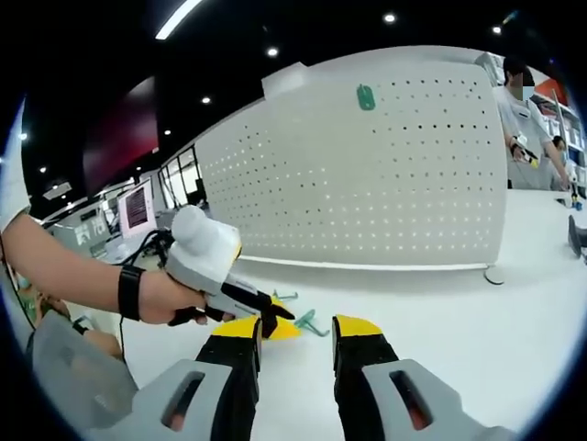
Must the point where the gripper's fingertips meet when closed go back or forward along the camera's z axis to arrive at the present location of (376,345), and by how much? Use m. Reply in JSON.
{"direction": "back", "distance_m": 0.060}

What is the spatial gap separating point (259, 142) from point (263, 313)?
1.079 feet

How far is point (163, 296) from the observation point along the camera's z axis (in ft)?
0.500

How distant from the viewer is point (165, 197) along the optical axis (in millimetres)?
5165

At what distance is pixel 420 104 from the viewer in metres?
0.211

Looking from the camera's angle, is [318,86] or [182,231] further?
[318,86]

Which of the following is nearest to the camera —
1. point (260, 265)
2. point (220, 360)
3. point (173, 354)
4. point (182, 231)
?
point (220, 360)

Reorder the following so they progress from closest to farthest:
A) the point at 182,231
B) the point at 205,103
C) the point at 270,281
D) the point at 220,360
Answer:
the point at 220,360
the point at 182,231
the point at 270,281
the point at 205,103

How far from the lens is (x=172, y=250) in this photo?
0.157 metres

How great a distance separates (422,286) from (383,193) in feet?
0.571

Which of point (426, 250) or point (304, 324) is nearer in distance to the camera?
point (304, 324)

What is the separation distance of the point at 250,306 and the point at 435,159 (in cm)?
35.0

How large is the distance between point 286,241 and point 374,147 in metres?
0.275

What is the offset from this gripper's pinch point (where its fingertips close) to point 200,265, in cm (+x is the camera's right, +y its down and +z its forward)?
(-10.1, -1.9, 3.6)

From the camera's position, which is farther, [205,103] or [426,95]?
[205,103]

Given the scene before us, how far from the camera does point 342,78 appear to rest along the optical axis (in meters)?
0.251

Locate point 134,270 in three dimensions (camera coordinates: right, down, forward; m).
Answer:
(-0.171, 0.046, 0.148)

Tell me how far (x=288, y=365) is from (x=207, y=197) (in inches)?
19.45

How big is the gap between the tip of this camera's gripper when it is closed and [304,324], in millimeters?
157

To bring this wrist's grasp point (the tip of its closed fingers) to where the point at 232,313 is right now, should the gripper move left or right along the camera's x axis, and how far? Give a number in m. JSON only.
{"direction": "left", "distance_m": 0.078}

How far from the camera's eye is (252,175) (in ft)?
1.375

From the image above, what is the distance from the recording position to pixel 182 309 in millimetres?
180

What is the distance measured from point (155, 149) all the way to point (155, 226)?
32.0 cm

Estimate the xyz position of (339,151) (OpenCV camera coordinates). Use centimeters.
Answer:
(7.4, -13.0, 31.0)

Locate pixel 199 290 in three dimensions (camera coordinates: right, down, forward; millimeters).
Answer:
(-99, 65, 173)

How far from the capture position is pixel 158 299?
5.88 inches

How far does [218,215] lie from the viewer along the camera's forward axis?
534mm
